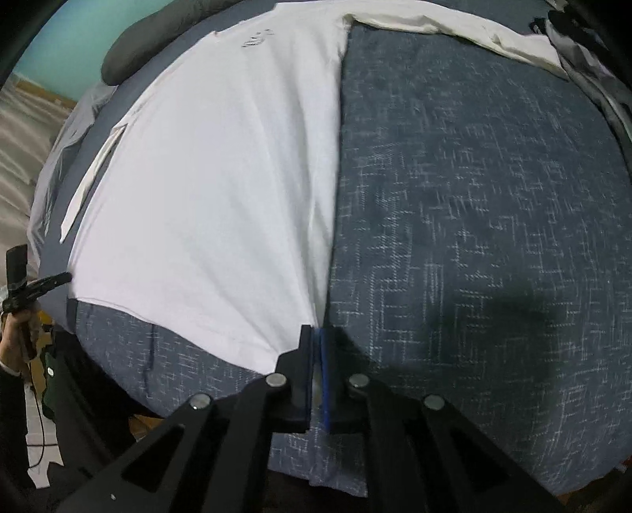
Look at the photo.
which one closer to camera, the point at (444, 362) or the point at (382, 289)? Tell me briefly.
The point at (444, 362), it seems.

I want to know how far the point at (291, 334) is from the camera. Tell me briefly.
13.9 cm, roughly.

Depth of the point at (187, 328) from the viewer? Answer in a sentence.
I'd say 16.8 cm.

Is the point at (339, 256) farther from the camera than the point at (361, 380)? Write 1 for yes and 0 for no.
1

Work out how far the point at (361, 380) is from the point at (271, 310). Tell me briefly.
Close to 8.0 cm.

Tell me how far into the scene the point at (271, 310) sits, measured from the camera. Answer in a sentence.
The point at (271, 310) sits about 14.6 cm away.

How long would a straight line from the point at (291, 334) to the point at (382, 289) be? Answer in a sentence.
The distance is about 5.9 cm.

